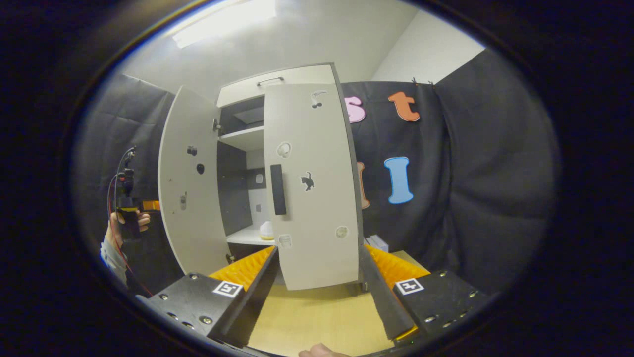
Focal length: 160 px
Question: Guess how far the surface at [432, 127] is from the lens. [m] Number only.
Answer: 0.814

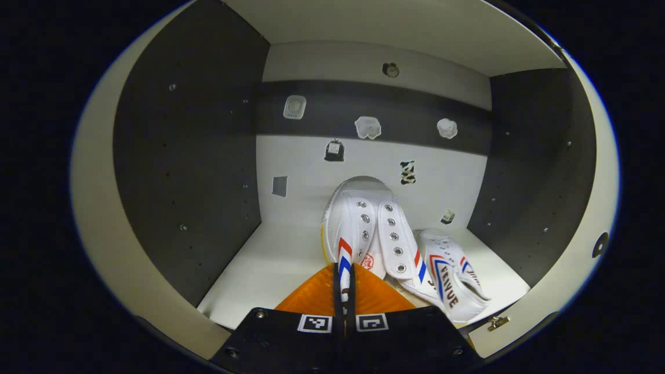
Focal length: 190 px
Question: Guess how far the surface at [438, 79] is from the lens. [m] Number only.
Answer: 0.238

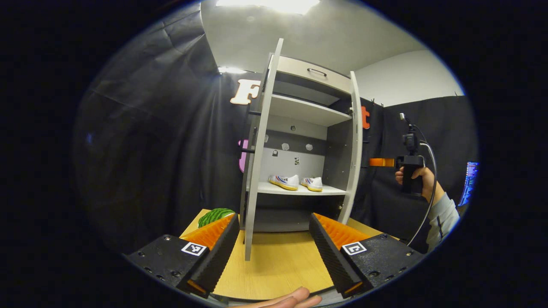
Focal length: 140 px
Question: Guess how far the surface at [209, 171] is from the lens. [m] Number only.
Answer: 0.983

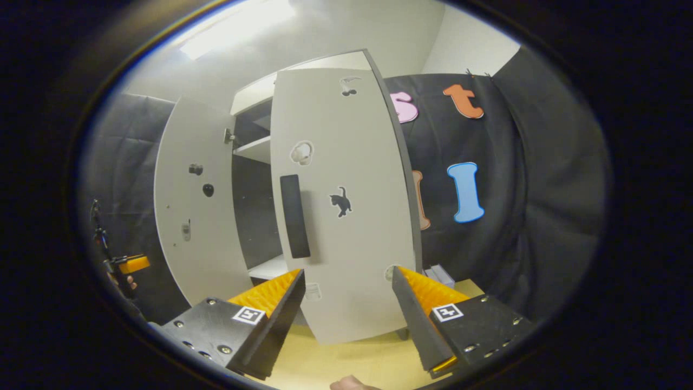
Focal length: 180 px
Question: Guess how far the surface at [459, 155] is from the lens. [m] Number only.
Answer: 0.693

